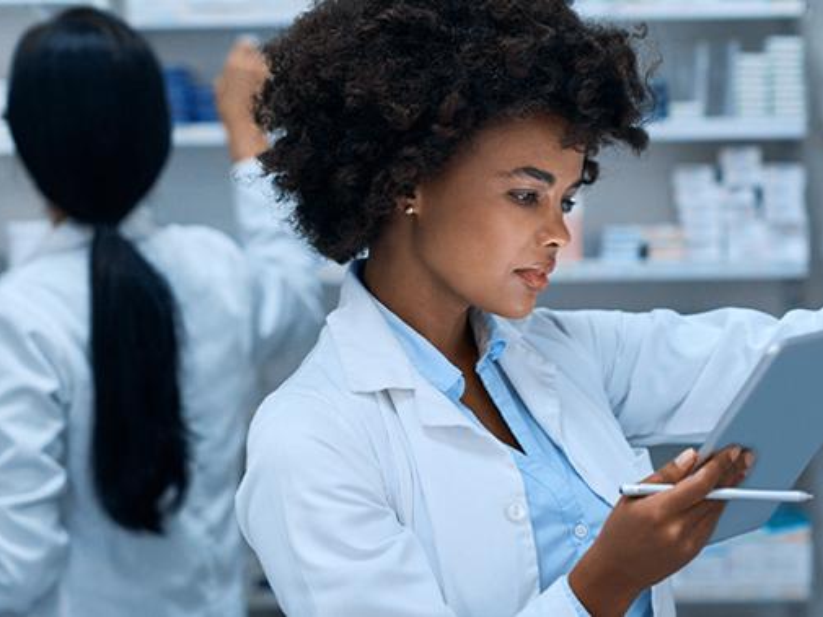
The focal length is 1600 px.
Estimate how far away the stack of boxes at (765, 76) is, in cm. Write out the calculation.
Edge pixels: (772, 35), (772, 117)
Actual span ≈ 19.5 cm
Span in pixels = 117 - 35 = 82 px
Distance = focal length × actual span / span in pixels = 1600 × 19.5 / 82 = 380.5 cm
